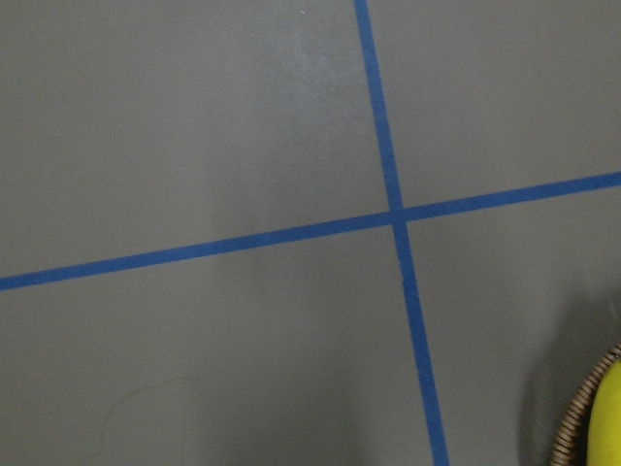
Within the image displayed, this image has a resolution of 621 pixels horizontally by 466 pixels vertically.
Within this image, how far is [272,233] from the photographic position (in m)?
0.332

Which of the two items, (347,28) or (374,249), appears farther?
(347,28)

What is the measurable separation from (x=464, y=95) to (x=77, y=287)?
32.6 cm

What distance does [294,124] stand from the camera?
1.131 ft

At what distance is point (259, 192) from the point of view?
1.109ft

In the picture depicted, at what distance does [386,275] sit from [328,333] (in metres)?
0.058

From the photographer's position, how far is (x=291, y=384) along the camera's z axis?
1.021 feet

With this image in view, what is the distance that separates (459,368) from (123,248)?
25.9cm

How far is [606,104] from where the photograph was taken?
1.057 ft

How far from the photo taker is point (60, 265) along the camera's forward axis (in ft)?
1.130

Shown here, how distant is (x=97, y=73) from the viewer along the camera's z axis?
0.371 metres

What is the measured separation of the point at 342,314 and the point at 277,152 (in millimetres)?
130

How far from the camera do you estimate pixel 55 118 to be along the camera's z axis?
368 mm

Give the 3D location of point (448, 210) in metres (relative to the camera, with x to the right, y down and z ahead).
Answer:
(0.099, -0.015, 0.321)

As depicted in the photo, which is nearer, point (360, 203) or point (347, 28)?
point (360, 203)

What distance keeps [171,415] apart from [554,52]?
0.385 meters

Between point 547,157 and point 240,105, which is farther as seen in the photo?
point 240,105

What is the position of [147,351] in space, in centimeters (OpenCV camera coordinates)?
(-11.8, 8.8, 32.6)

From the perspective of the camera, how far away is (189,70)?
363mm

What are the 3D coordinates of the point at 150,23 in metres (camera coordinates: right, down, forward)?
(-0.134, -0.174, 0.375)

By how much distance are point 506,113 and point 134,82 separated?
0.293 meters
